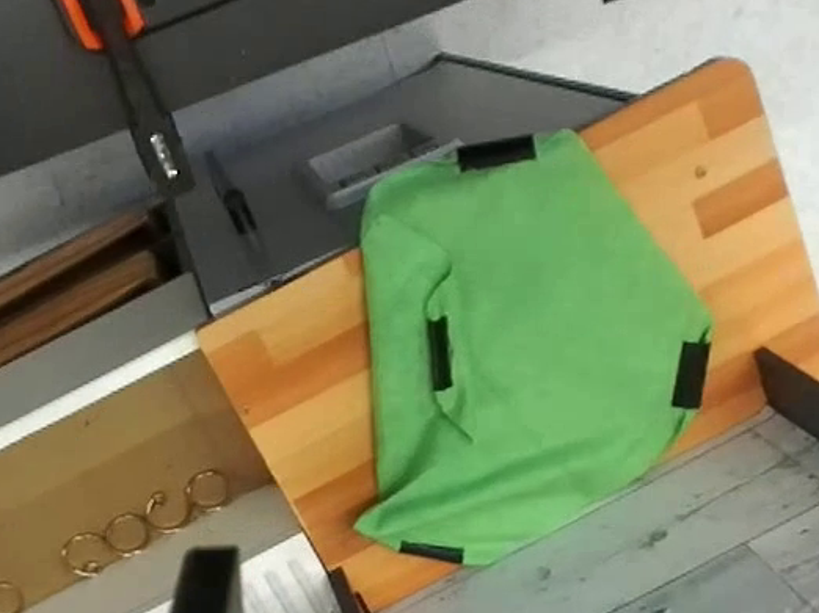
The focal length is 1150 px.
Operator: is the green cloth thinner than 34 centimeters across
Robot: yep
